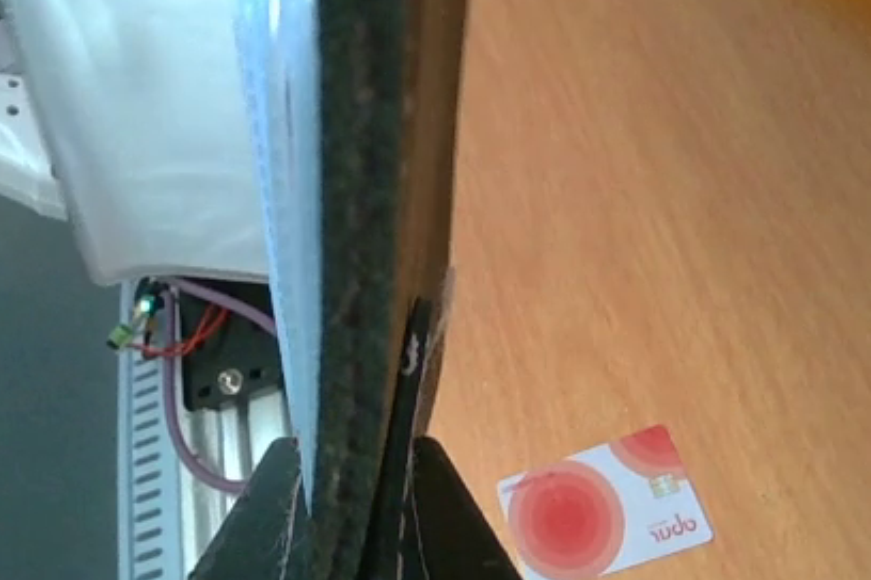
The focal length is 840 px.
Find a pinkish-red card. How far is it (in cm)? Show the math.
Position in the image: (613, 508)
Edges: (584, 452), (622, 567)
Apparent size = sqrt((622 - 584)^2 + (567 - 452)^2) = 121 px
Actual size ≈ 5.2 cm
Distance from the camera = focal length * actual size / apparent size = 840 * 5.2 / 121 = 36.1 cm
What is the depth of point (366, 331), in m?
0.063
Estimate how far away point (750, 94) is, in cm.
45.5
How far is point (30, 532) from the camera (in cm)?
50.8
